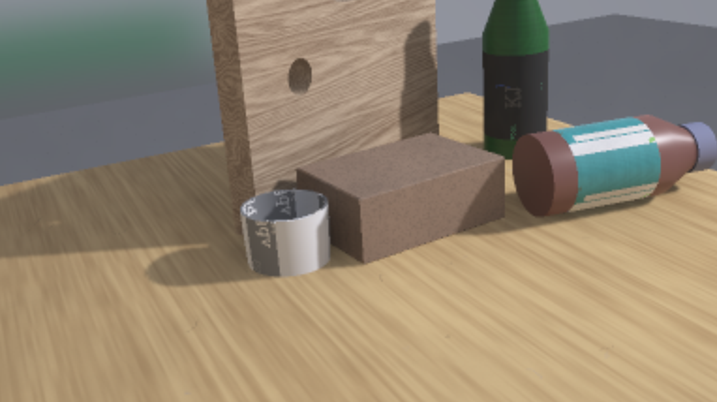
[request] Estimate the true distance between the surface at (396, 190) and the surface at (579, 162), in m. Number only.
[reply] 0.107
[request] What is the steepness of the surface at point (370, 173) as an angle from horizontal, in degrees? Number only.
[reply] 0
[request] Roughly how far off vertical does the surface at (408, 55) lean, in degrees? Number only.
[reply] 0
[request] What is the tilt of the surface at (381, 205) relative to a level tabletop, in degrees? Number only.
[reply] 89
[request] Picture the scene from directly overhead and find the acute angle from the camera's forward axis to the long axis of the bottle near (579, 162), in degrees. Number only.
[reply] 73
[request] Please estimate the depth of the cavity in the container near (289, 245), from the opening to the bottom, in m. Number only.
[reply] 0.029
